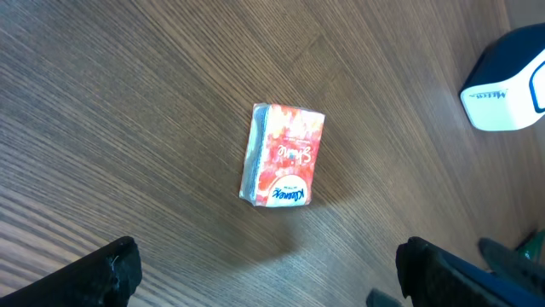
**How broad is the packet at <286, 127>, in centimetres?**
The estimated width of the packet at <286, 127> is 5.4 cm.

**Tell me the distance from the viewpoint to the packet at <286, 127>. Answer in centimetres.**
The estimated depth of the packet at <286, 127> from the camera is 19.9 cm.

